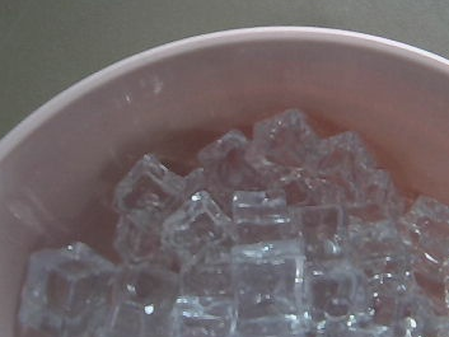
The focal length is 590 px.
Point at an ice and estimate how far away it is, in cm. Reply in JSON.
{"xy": [68, 282], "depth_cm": 19.7}
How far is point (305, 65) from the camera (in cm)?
16.2
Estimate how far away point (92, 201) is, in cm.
20.1
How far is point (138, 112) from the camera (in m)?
0.169
